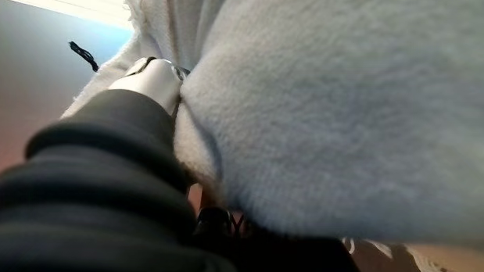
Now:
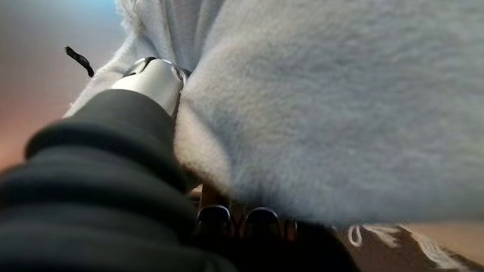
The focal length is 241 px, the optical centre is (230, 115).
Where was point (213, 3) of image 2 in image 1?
moved
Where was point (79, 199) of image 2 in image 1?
on the gripper
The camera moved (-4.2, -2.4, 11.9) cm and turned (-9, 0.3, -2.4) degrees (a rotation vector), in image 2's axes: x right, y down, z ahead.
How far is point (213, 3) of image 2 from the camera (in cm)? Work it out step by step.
Match in image 1: it moved, so can't triangulate
Depth: about 8.7 cm
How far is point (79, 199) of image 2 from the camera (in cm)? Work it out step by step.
Match in image 1: it moves with the camera, so can't triangulate
Depth: about 4.6 cm
